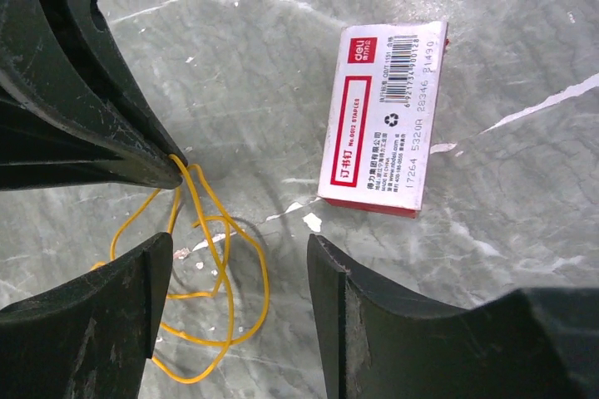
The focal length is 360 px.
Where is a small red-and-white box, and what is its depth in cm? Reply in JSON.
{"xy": [389, 61], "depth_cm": 13.4}
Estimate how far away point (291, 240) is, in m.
0.161
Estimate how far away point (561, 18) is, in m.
0.128
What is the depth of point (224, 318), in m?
0.171
